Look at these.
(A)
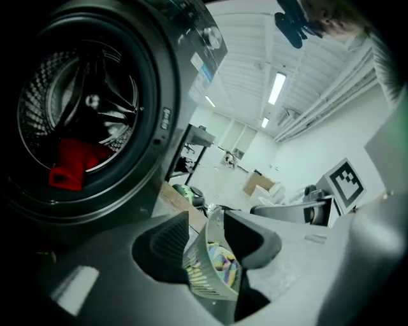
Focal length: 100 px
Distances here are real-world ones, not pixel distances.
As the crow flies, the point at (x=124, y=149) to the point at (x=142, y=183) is 0.4 ft.
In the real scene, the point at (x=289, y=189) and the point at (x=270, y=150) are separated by 10.8 ft, point to point.
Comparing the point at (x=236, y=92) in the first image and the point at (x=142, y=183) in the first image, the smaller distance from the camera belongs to the point at (x=142, y=183) in the first image.
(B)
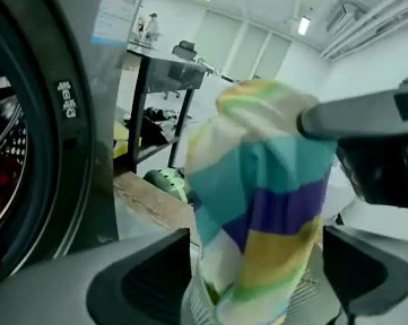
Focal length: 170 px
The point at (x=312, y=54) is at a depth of 11.8 ft.
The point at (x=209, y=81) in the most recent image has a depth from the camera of 9.9 ft.
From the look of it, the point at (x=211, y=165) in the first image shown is 10.2 ft from the camera.
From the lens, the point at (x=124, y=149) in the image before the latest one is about 0.7 ft away.
